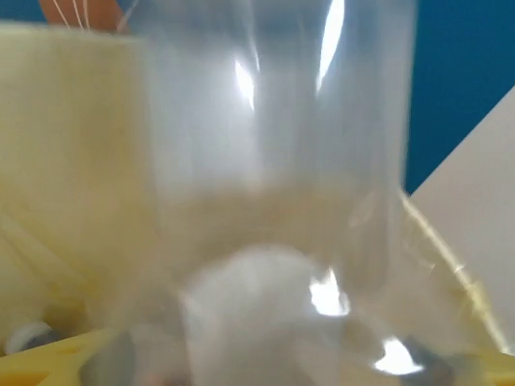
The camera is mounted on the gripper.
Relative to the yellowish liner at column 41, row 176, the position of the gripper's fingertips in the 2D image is lower.
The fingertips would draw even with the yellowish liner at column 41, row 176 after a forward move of 2.5 in.
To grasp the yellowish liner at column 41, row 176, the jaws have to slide left.
